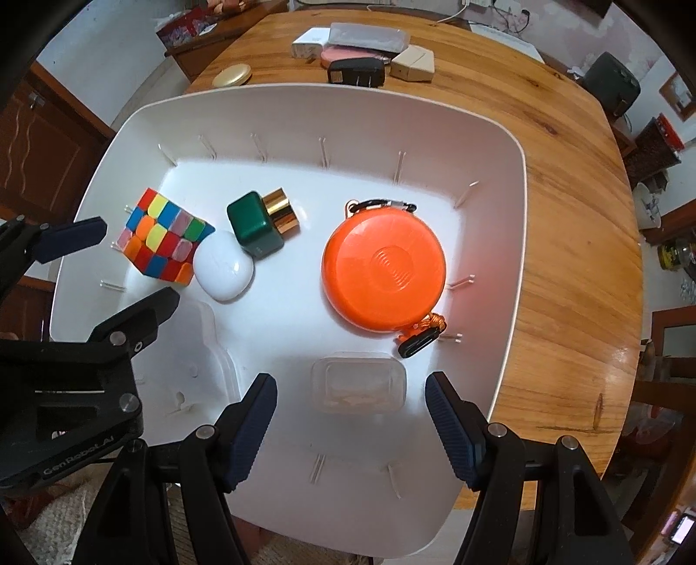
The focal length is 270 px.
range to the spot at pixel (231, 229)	19.9 cm.
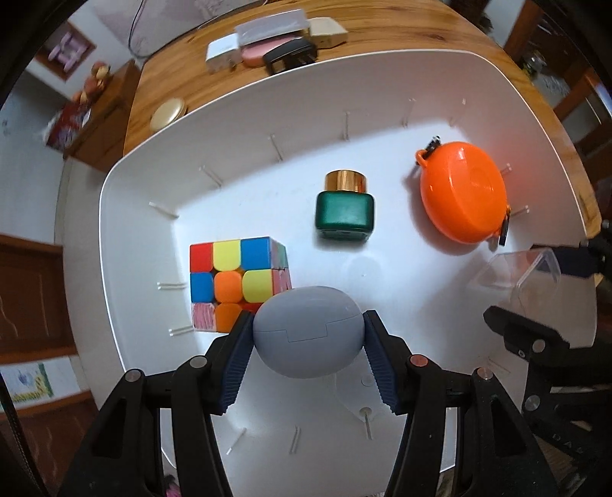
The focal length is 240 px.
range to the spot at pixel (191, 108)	21.8 cm.
